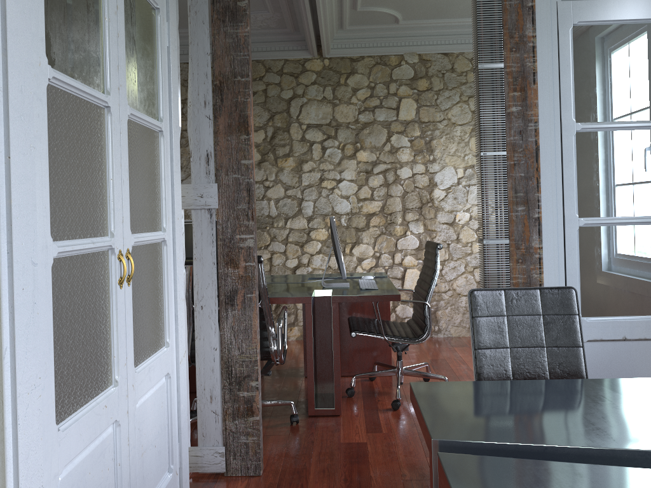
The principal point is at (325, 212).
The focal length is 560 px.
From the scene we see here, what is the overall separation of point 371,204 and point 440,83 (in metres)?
1.37

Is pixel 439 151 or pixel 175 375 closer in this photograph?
pixel 175 375

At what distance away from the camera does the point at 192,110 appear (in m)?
2.69

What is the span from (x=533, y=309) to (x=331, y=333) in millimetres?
1747

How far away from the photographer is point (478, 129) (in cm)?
258

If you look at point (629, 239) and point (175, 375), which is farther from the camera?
point (629, 239)

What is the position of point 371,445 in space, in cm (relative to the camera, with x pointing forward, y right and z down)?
(299, 24, 124)

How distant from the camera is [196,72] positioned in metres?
2.69

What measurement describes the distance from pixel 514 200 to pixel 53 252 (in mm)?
1929

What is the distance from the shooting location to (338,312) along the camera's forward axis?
135 inches

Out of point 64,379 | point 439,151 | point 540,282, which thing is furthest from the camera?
point 439,151

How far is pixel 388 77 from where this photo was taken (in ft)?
18.1

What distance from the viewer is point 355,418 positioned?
3.39 meters

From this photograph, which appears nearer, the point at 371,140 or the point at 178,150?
the point at 178,150

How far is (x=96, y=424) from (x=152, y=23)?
1.45m

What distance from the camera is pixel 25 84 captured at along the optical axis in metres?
1.23

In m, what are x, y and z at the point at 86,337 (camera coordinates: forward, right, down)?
(1.55, -0.66, 0.34)

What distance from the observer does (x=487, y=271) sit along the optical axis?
100 inches

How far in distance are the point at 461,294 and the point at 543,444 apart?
13.9ft

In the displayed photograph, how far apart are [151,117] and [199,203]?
634 mm

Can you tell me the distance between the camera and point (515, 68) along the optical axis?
255 cm

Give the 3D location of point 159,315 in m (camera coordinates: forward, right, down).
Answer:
(2.16, -0.64, 0.40)

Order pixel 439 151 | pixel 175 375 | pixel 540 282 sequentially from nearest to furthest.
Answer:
pixel 175 375 → pixel 540 282 → pixel 439 151
